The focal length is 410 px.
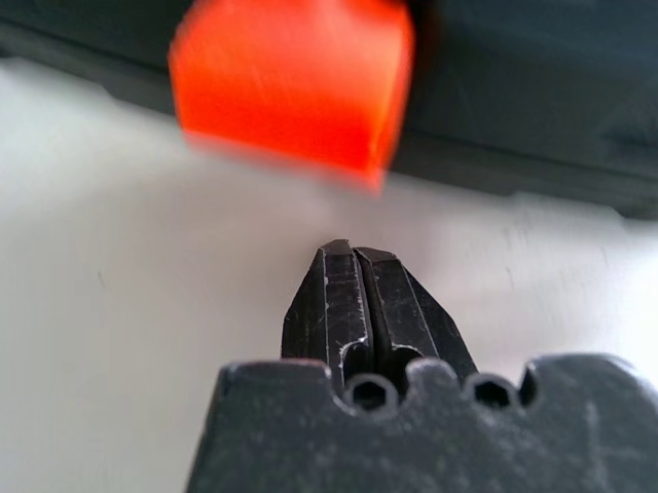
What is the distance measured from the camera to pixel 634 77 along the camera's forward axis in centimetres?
6.7

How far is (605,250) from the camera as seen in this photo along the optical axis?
0.349 feet

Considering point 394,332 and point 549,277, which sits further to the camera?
point 549,277

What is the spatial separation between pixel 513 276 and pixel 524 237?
11 millimetres

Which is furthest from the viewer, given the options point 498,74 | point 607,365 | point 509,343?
point 509,343

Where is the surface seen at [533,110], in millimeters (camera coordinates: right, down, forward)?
(38, -24, 75)

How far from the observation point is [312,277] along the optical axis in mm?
77

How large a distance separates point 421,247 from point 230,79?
0.07m

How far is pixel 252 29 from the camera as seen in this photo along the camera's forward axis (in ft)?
0.18

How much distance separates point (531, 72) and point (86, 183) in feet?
0.35

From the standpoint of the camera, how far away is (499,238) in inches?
4.16

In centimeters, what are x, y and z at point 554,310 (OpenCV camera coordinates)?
(5.8, 1.8, 10.3)

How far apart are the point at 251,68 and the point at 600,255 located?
0.330ft

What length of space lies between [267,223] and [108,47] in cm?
5.0

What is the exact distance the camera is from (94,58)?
8.7 cm

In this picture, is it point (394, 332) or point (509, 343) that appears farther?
point (509, 343)

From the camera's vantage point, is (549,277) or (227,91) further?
(549,277)

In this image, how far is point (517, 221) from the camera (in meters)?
0.11

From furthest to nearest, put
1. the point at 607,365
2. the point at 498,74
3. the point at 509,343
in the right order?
the point at 509,343 → the point at 498,74 → the point at 607,365

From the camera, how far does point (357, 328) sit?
2.53 inches

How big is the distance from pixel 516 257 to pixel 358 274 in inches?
2.06

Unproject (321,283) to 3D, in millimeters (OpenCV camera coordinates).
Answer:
(-1, 8, 73)

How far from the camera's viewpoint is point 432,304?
7.0 centimetres
